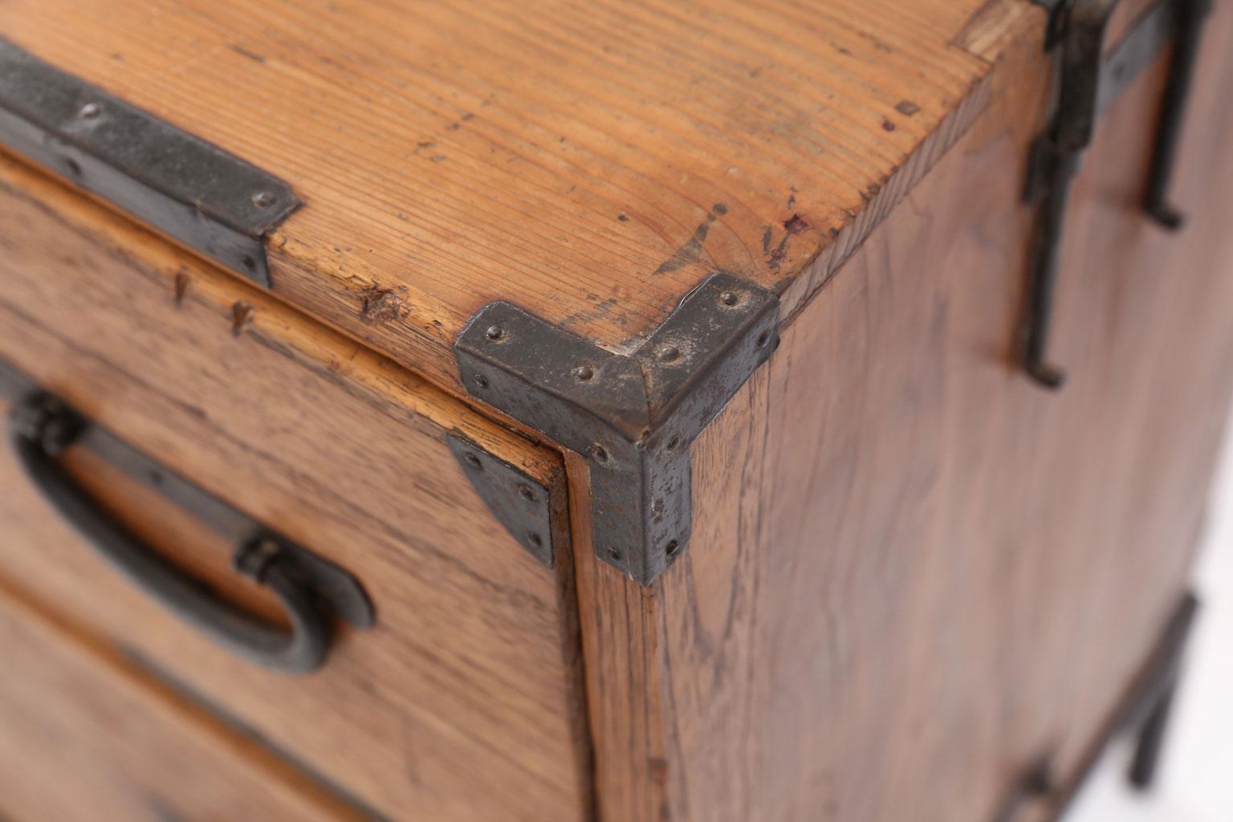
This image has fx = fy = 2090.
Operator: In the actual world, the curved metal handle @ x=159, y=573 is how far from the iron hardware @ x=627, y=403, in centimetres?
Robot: 19.3 centimetres.
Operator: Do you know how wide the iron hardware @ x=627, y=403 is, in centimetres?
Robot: 5.5 centimetres.
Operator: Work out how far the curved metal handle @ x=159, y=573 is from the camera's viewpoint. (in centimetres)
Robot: 52.6 centimetres.
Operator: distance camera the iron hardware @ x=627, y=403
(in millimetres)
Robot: 377 millimetres.
